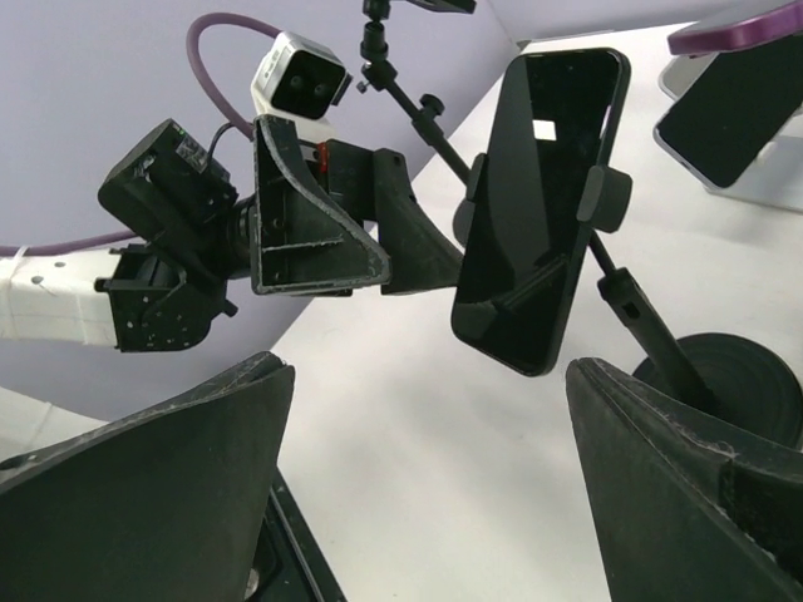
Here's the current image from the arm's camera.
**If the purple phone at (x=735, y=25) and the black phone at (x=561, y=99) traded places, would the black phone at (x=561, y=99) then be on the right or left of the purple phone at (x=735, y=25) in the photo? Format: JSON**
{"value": "right"}

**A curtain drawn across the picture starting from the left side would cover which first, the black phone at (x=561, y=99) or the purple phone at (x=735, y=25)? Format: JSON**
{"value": "the black phone"}

